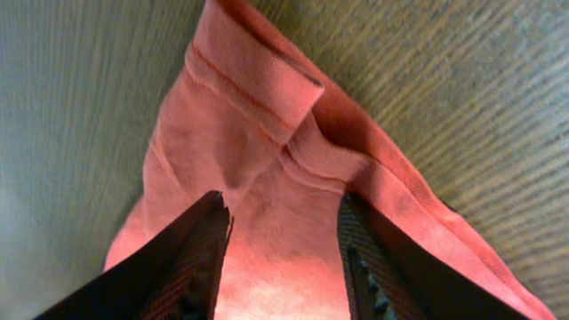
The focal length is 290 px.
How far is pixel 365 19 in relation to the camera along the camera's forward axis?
0.067m

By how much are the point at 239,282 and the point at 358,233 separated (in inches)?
2.94

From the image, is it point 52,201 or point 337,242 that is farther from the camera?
point 52,201

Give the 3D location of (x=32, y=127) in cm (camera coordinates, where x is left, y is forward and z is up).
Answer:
(13.0, 14.9, 1.6)

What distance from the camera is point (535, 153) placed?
6.4cm

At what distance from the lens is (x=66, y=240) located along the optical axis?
193 mm

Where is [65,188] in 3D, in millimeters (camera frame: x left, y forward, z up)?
(123, 162, -17)

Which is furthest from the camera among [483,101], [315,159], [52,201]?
[52,201]

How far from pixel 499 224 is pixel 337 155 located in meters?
0.045

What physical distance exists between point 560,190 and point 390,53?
49mm

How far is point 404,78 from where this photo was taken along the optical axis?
0.225 ft

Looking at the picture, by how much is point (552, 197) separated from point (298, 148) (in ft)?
0.206

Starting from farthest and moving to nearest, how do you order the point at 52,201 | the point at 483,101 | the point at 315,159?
the point at 52,201 > the point at 315,159 > the point at 483,101

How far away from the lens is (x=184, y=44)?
0.295 feet

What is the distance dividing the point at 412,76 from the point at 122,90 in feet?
0.332

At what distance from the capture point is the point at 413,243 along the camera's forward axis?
6.6 centimetres

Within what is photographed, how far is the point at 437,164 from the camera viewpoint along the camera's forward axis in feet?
0.242

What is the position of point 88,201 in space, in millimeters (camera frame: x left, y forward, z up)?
(107, 158, -23)

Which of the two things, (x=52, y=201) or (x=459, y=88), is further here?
(x=52, y=201)

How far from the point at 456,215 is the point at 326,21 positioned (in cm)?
6.1

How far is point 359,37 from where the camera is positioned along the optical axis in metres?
0.069

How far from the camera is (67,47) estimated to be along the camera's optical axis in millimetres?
112

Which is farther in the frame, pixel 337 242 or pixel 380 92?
pixel 337 242
